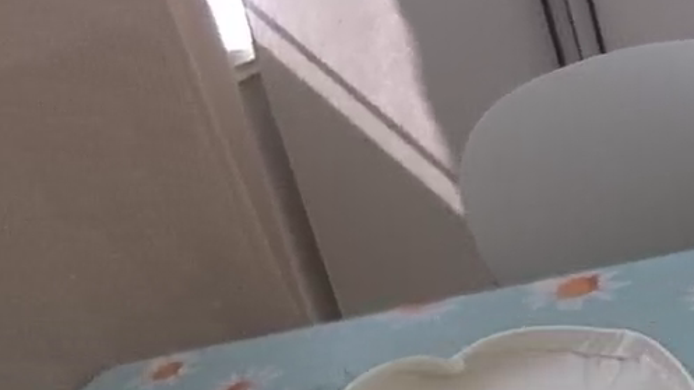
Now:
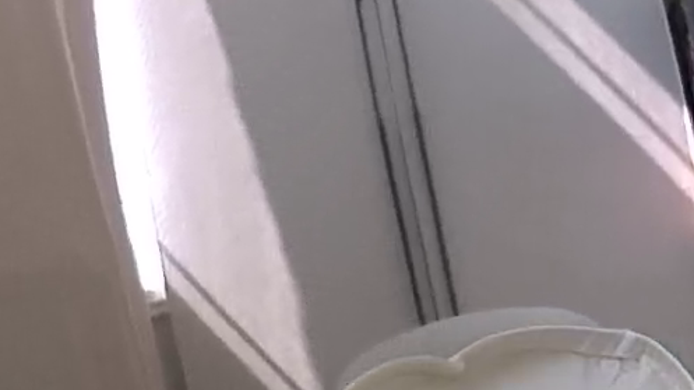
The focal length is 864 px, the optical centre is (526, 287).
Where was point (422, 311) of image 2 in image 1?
[557, 42]
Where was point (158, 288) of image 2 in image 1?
[244, 46]
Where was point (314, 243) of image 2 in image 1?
out of view
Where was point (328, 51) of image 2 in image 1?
out of view
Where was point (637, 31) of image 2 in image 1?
out of view
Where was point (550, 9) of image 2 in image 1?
out of view
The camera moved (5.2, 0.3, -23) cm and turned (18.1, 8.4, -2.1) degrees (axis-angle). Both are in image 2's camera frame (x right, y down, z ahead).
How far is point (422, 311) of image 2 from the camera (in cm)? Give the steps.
In image 1: (557, 42)
Lens distortion: too large to triangulate
Estimated depth ≈ 150.1 cm
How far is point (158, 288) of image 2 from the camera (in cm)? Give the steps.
In image 1: (244, 46)
Lens distortion: too large to triangulate
Estimated depth ≈ 150.3 cm
